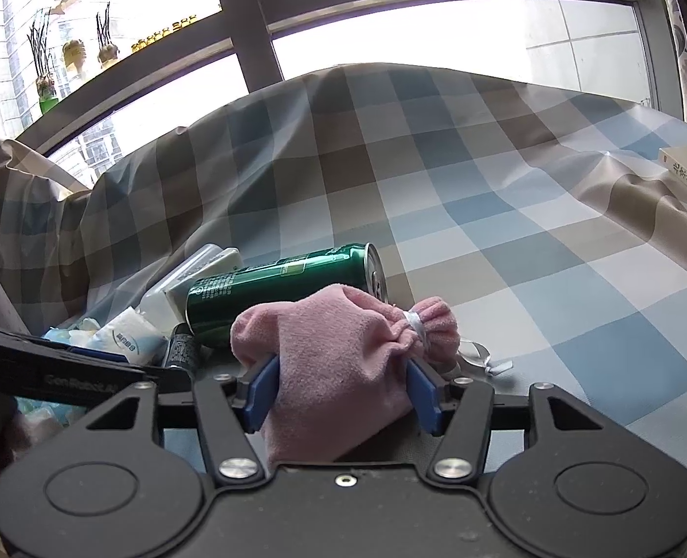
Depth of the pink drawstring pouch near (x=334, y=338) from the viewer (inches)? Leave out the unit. 5.0
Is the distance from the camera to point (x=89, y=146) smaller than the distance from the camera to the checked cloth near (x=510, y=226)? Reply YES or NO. NO
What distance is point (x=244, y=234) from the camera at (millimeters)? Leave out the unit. 423
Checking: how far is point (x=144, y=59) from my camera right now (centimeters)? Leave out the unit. 57.0
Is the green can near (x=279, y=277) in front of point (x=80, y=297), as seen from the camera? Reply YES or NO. YES
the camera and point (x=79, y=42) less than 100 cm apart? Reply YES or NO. YES
